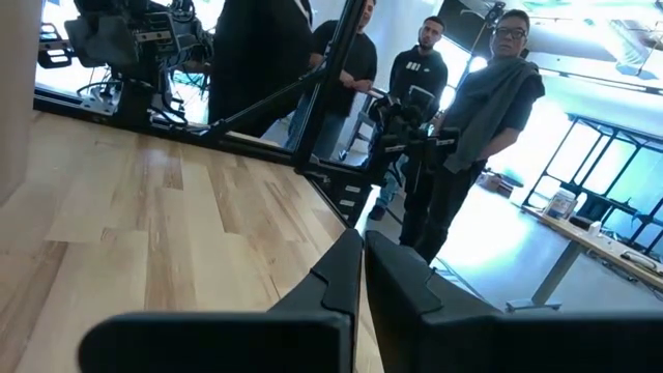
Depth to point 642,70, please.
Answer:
337 cm
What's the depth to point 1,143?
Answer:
29 cm
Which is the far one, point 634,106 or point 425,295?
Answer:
Point 634,106
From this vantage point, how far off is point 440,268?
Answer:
234 cm
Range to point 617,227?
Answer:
358 cm
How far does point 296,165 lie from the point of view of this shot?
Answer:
78 cm
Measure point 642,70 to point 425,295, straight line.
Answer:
471 cm
